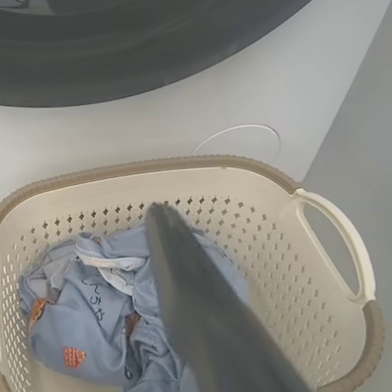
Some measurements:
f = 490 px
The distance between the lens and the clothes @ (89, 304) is 16.0 inches.
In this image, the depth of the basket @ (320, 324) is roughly 17.2 inches.
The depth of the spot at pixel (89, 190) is 17.3 inches.
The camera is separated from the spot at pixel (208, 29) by 13.6 inches.
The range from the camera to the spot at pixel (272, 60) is 17.8 inches.
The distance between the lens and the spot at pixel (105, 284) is 16.3 inches.
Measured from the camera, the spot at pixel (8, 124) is 15.9 inches away.
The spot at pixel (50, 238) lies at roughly 17.8 inches from the camera.
